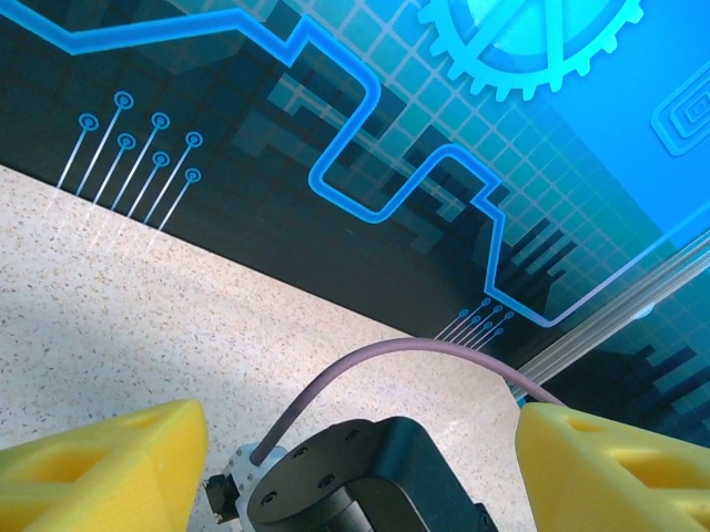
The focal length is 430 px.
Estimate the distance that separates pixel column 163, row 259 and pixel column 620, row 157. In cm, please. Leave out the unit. 63.4
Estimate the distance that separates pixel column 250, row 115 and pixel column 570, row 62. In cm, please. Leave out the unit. 38.1
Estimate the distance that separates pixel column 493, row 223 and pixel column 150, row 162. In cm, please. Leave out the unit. 46.7
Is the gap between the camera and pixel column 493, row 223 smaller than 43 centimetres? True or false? false
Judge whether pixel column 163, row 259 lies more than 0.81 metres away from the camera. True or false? false
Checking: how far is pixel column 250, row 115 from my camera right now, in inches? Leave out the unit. 18.3
